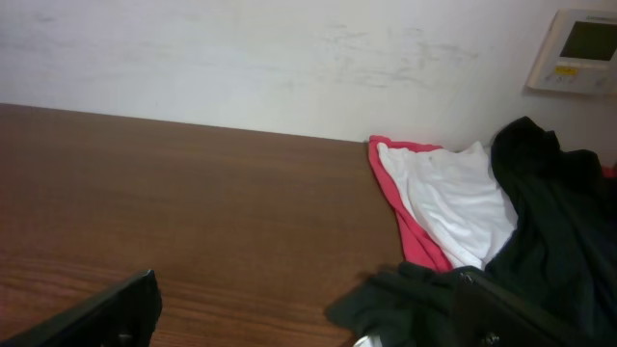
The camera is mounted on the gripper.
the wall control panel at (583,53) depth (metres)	0.51
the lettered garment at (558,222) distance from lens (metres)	0.39
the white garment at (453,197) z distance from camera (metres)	0.47
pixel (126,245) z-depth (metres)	0.34
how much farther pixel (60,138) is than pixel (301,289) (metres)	0.24
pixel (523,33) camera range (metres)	0.52
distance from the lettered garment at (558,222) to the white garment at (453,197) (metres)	0.13
